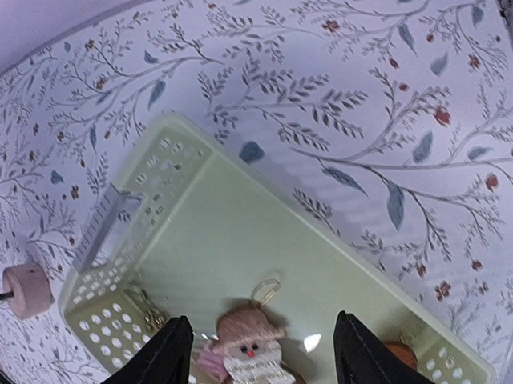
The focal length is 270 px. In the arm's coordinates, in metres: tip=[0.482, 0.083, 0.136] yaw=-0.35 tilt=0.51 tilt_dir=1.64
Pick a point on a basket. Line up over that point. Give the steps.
Basket: pixel (187, 226)
Going straight down, the gripper lands at: (294, 257)
Error right in the image ≈ -0.096 m
Error up in the image ≈ 0.026 m
Image right, in the arm's axes = (cos(yaw), sin(yaw)) = (cos(-0.35), sin(-0.35)) = (0.939, -0.343)
Image up, in the arm's axes = (-sin(yaw), cos(yaw)) = (0.343, 0.939)
Move = error right * image right + error up * image up = -0.096 * (0.939, -0.343) + 0.026 * (0.343, 0.939) = (-0.081, 0.057) m
Target = tip + move = (0.482, 0.083) + (-0.081, 0.057) = (0.401, 0.140) m
Distance to move = sqrt((-0.081)^2 + 0.057^2) = 0.099 m
Lined up already (within 0.02 m)? 0.099 >= 0.02, so no
